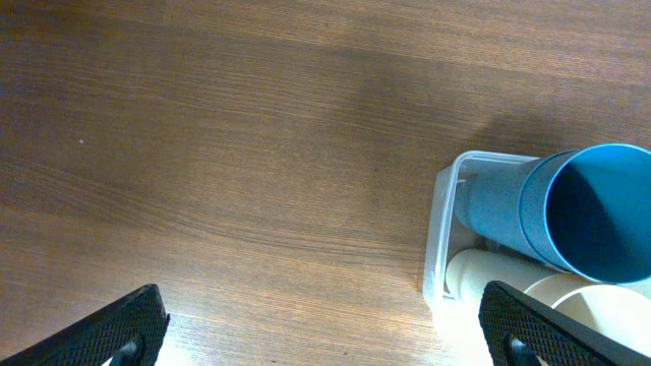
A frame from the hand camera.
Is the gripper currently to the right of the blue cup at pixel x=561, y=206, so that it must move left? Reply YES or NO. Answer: NO
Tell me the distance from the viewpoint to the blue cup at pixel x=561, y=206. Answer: 29.8 cm
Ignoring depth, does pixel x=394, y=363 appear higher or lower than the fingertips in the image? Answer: lower
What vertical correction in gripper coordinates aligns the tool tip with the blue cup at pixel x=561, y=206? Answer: down by 7.8 cm
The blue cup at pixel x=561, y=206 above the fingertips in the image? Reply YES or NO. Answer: YES
